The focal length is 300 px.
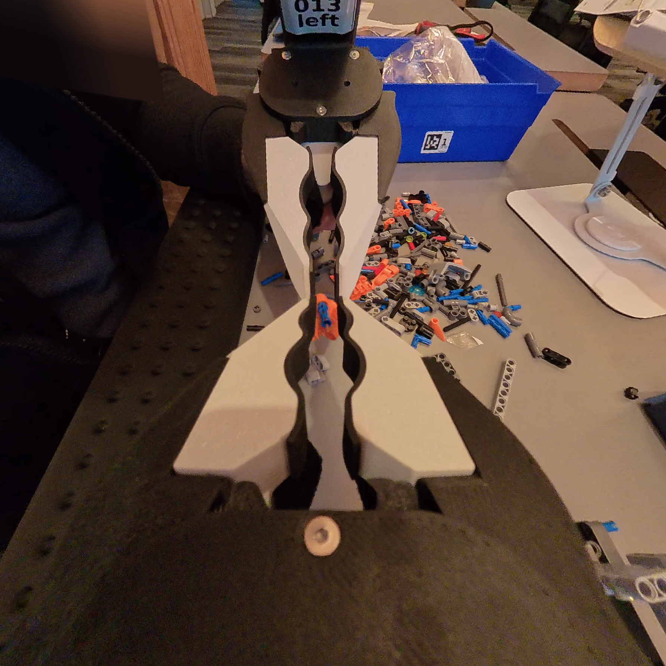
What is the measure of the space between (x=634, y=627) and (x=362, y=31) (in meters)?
1.051

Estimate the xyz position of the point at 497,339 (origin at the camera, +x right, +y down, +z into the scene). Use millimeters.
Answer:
(153, 6, 285)

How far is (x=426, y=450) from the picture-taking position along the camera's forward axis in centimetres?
6.9

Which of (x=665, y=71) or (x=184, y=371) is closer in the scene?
(x=184, y=371)

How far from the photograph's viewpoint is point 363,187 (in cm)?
17.0

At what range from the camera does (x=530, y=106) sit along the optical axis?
0.408m

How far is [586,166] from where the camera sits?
1.581 ft

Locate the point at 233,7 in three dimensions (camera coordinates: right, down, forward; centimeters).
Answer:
(-142.4, -465.4, 420.0)

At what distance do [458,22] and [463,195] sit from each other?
0.892 meters

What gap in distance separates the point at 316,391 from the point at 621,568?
186 millimetres

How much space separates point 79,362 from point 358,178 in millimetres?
247

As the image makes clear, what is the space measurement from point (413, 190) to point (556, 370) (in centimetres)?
28.9

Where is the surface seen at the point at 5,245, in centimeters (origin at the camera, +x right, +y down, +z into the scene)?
(-21.9, -5.9, 19.6)

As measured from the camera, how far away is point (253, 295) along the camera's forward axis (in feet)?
0.976

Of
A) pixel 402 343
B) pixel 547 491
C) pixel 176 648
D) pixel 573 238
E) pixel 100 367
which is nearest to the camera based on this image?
pixel 176 648

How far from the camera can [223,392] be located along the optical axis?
8.1cm

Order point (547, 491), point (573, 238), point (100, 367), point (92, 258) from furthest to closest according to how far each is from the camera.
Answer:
1. point (573, 238)
2. point (92, 258)
3. point (100, 367)
4. point (547, 491)

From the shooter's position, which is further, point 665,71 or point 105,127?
point 665,71

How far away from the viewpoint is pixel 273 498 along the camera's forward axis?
0.199m

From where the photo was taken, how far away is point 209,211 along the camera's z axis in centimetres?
33.5

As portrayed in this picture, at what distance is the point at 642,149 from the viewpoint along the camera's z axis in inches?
20.82

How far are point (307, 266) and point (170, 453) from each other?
0.116 metres

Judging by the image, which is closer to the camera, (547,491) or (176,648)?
(176,648)
